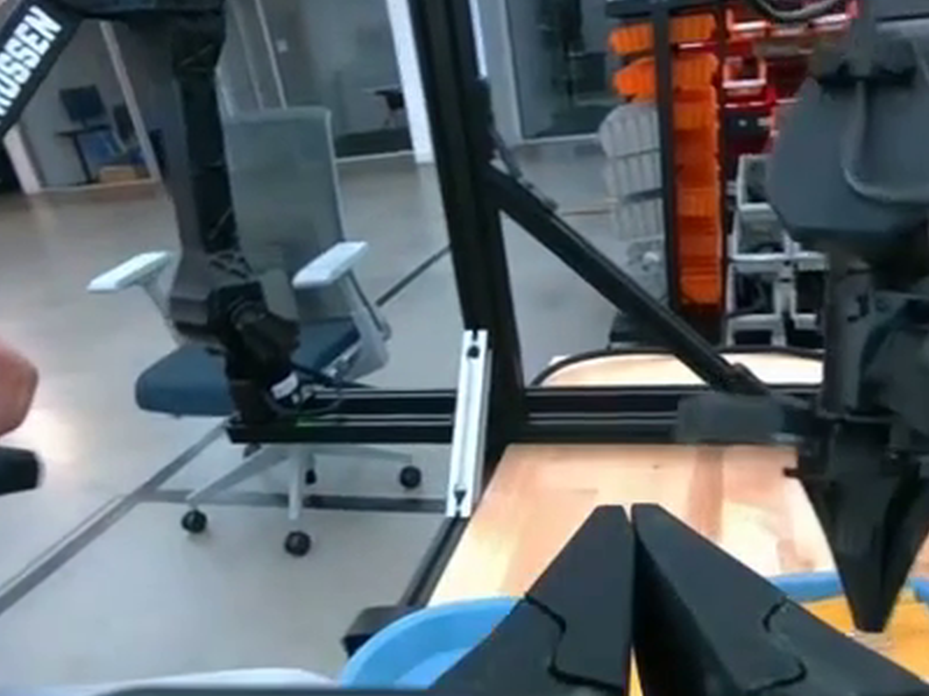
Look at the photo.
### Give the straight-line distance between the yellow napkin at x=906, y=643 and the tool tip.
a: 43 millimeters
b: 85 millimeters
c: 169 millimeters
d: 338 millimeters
d

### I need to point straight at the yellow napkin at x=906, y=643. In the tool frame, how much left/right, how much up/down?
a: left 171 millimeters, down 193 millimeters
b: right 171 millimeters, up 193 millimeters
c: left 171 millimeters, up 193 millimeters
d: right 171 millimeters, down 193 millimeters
d

